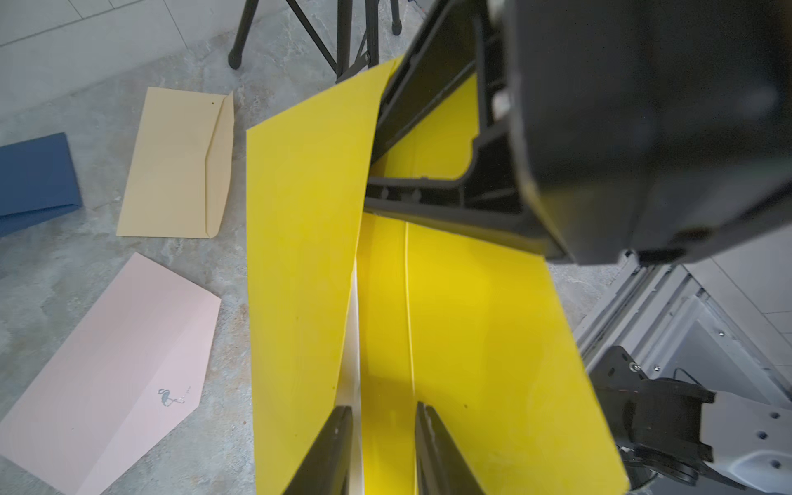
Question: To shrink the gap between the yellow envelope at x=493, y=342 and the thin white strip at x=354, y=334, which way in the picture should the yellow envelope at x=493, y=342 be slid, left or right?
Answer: left

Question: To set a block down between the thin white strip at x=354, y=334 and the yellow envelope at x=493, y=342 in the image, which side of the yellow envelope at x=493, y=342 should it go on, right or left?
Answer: left

